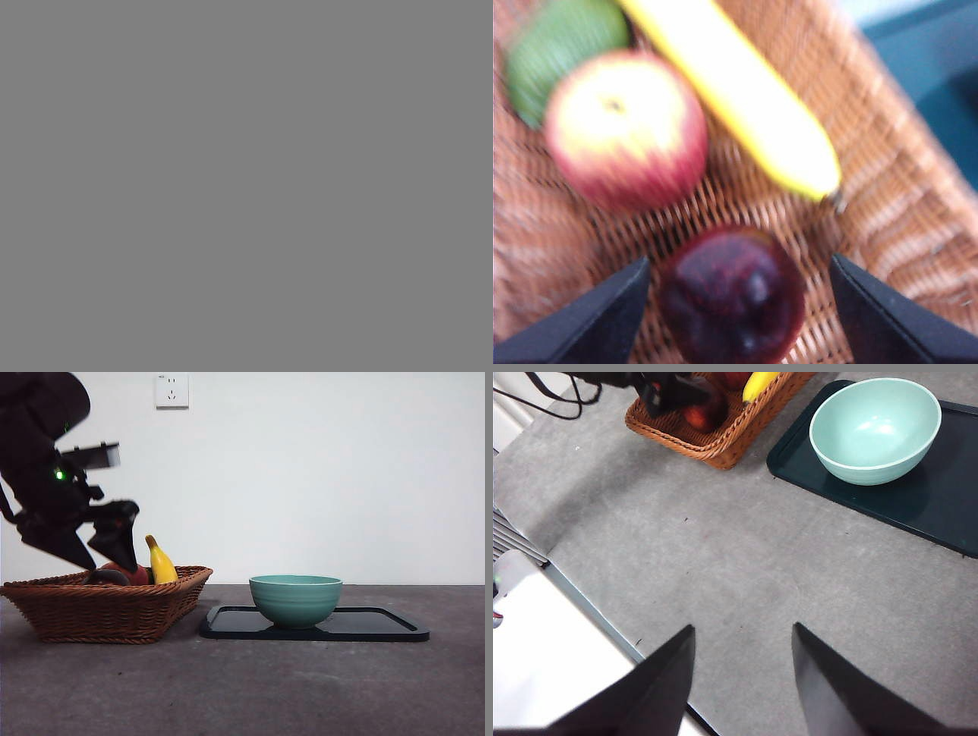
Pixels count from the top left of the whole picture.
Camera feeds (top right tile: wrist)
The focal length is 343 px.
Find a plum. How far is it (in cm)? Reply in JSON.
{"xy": [734, 295], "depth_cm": 12.6}
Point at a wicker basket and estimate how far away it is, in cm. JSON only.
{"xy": [886, 226], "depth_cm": 16.8}
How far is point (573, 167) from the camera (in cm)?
14.3
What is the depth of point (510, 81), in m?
0.176
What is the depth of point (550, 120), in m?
0.149
